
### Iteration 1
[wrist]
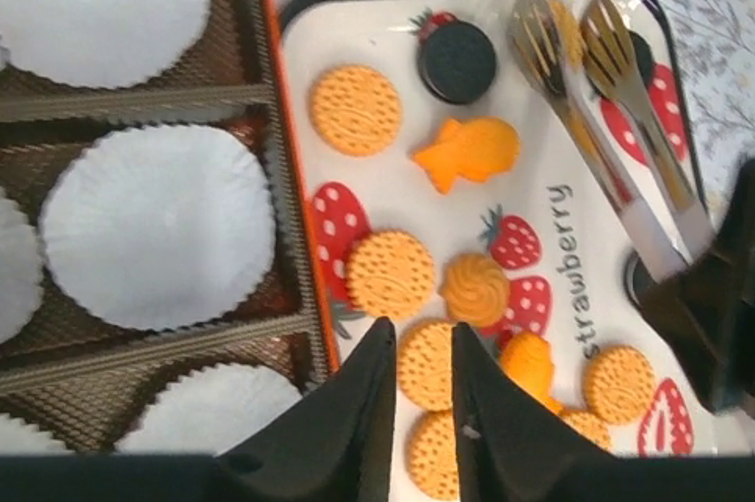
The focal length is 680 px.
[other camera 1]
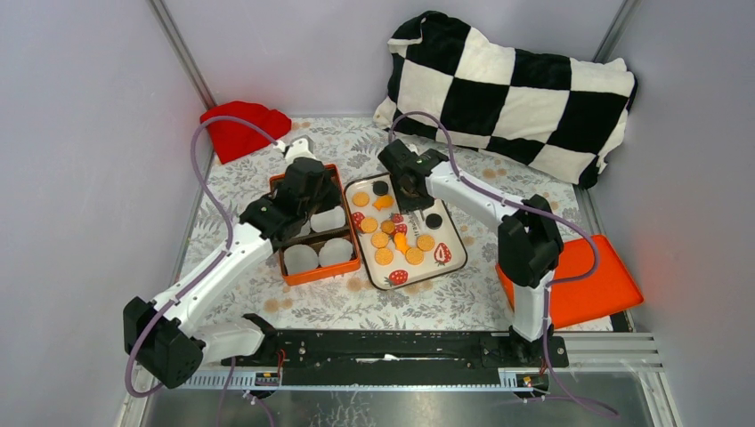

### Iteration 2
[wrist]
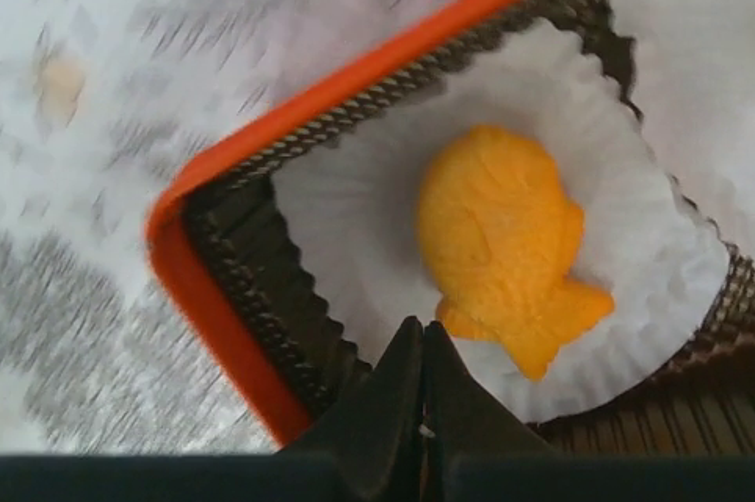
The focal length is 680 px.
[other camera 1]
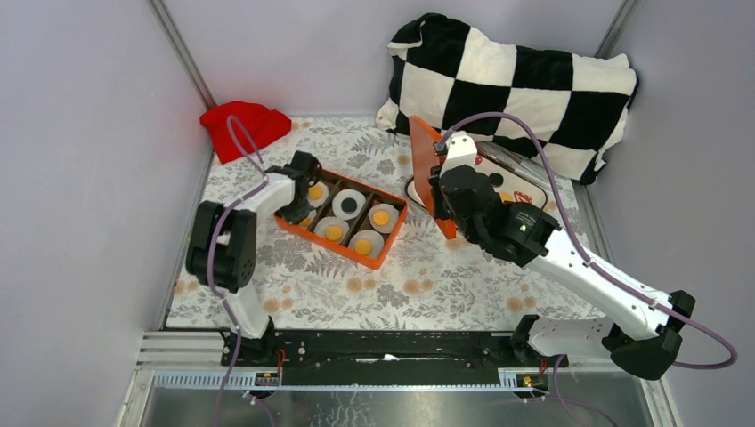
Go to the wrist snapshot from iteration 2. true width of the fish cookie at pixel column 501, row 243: 3.3 centimetres
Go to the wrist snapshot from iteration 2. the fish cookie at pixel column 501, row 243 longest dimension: 5.6 centimetres
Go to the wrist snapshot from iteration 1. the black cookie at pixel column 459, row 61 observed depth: 37.8 centimetres
